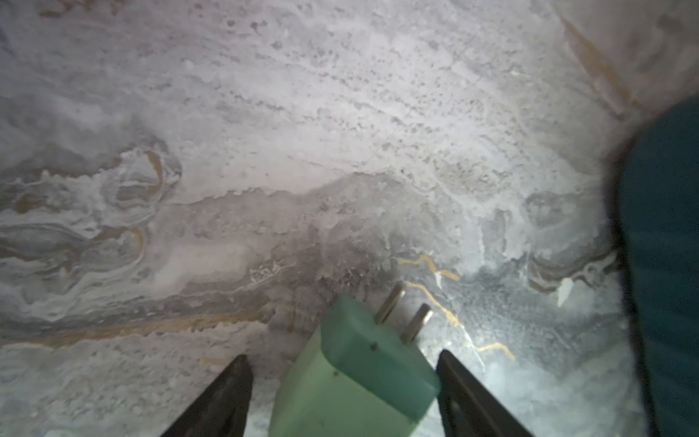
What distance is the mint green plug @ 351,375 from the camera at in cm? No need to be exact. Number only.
7
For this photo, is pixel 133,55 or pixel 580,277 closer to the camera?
pixel 133,55
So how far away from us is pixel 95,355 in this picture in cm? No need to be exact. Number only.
9
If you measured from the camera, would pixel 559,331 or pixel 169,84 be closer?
pixel 169,84
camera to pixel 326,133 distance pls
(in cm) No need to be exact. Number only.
9
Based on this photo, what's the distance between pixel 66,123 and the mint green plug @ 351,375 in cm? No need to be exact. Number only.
12
